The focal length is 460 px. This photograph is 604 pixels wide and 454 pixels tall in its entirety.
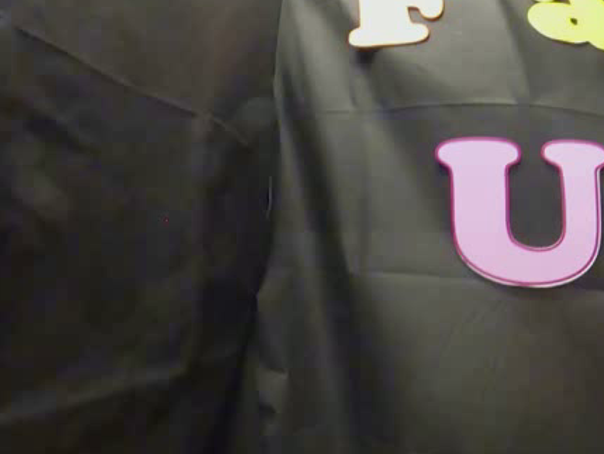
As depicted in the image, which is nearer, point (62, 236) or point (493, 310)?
point (62, 236)

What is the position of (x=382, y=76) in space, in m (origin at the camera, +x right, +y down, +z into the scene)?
(0.169, -0.365, 0.886)

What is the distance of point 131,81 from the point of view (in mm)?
478

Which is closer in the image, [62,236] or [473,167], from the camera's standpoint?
[62,236]

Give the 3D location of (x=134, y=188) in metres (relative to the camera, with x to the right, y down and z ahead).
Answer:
(-0.182, -0.056, 0.473)

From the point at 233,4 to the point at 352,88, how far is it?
0.312 metres

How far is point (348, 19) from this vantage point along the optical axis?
0.940m

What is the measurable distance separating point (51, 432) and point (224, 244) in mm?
421

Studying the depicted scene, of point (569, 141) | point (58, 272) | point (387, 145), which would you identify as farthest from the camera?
point (387, 145)

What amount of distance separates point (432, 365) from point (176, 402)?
0.470 metres

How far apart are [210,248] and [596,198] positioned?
0.655 m

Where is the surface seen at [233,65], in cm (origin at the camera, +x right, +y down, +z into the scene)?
(-11.1, -33.3, 74.7)

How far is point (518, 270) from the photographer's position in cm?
71.2

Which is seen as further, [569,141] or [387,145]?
[387,145]

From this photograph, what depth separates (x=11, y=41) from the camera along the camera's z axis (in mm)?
302

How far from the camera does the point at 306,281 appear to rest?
2.782ft

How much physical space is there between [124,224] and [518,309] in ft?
2.079

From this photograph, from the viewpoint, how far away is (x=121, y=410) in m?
0.396

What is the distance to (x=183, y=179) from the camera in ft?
1.884

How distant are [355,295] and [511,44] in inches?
26.78

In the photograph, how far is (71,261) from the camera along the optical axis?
36.6 cm

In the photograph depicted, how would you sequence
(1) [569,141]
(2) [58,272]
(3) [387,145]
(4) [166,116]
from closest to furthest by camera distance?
(2) [58,272] → (4) [166,116] → (1) [569,141] → (3) [387,145]

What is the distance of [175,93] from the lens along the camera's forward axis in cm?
56.6
